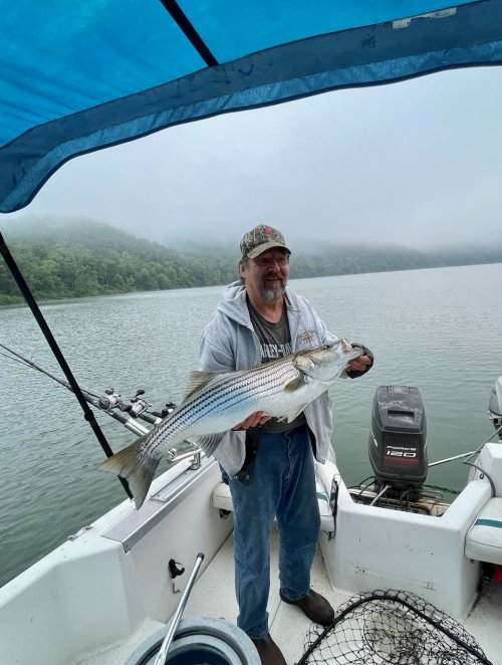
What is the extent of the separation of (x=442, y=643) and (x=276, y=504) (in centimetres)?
142

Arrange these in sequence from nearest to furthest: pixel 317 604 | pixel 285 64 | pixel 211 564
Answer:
pixel 285 64
pixel 317 604
pixel 211 564

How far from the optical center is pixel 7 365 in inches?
672

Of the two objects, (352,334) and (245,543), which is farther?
(352,334)

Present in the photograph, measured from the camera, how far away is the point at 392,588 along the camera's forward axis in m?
2.94

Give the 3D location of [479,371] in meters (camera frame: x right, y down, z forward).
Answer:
(7.98, 1.35, 13.44)

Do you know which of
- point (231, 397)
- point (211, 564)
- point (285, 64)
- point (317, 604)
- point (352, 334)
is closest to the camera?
point (285, 64)

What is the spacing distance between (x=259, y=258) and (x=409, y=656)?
9.06ft

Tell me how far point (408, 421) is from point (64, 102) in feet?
12.0

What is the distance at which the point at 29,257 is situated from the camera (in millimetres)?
34375

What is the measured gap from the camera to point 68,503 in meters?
7.32

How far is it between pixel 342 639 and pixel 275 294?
2.44m

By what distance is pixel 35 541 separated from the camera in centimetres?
639

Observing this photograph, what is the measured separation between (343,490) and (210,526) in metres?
1.27

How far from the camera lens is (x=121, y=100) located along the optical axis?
2.04m

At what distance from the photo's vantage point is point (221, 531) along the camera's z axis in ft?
12.2

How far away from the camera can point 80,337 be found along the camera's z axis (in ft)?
72.0

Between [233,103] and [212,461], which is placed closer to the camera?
[233,103]

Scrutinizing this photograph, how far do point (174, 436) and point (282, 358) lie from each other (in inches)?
30.7

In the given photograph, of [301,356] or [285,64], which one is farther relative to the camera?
[301,356]

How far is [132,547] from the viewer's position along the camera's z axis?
2.53m

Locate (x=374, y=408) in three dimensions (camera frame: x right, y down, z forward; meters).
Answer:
(1.33, 0.81, 4.11)

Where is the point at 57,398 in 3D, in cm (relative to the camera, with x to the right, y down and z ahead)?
(-637, 217, 1268)
